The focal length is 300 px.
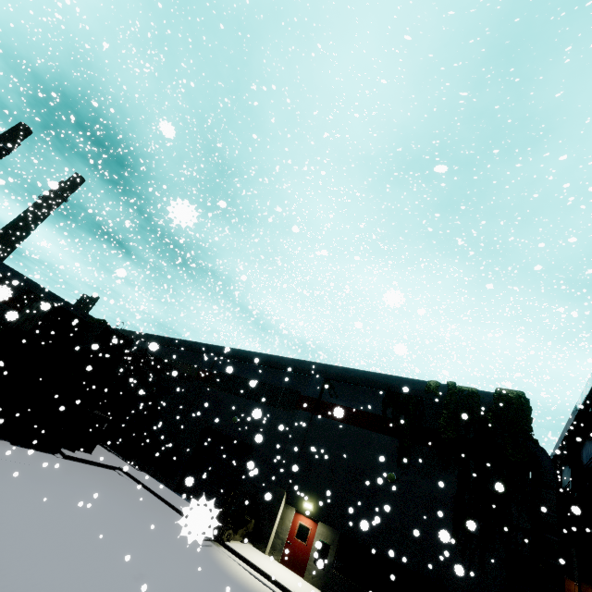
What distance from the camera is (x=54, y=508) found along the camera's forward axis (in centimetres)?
1123

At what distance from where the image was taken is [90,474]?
17.1 metres

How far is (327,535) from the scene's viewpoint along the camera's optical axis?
14945 millimetres

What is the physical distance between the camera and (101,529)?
36.7 ft

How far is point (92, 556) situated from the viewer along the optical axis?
9219 mm

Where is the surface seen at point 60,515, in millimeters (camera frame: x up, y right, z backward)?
(-8083, -8661, -10891)

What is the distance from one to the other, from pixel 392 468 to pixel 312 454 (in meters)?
4.69

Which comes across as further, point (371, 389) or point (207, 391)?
point (207, 391)

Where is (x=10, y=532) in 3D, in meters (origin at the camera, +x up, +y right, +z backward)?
(-6.89, -8.32, -8.63)

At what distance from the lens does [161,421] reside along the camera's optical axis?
82.2ft

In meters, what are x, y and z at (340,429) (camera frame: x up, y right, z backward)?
(-8.03, 2.69, -17.78)

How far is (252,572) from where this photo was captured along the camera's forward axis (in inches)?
516

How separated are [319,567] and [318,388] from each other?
12.4m

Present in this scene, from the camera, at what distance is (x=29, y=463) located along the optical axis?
14.7m

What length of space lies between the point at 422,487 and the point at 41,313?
89.9 ft

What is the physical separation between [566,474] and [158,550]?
39233mm

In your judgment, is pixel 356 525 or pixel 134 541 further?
pixel 356 525

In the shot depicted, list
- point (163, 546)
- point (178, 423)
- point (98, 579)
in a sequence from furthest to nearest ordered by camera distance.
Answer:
point (178, 423) > point (163, 546) > point (98, 579)

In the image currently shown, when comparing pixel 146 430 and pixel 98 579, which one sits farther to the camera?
pixel 146 430

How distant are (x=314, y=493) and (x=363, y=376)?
7.07 metres

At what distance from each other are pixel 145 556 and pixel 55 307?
2017 centimetres

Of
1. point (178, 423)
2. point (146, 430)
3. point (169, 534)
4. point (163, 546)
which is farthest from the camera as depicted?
point (146, 430)

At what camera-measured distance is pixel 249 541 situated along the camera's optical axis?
16422mm
